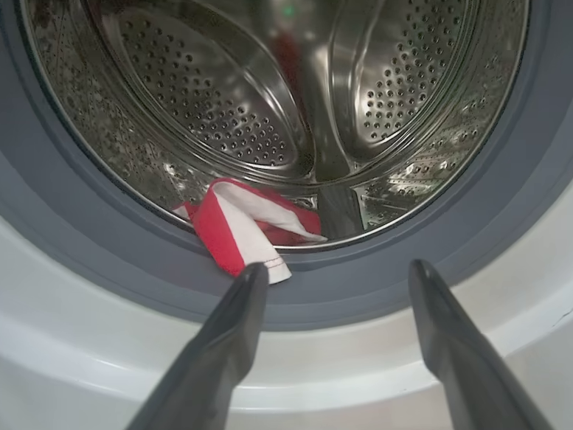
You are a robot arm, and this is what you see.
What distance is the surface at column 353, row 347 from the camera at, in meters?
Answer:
0.274 meters
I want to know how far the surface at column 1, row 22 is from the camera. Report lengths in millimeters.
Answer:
190 millimeters
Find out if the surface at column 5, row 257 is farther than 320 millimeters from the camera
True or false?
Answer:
false
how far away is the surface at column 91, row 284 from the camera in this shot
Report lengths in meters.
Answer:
0.231 meters
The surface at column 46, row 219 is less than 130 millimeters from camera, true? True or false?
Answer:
false
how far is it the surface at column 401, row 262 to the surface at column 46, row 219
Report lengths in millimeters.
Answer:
212 millimeters
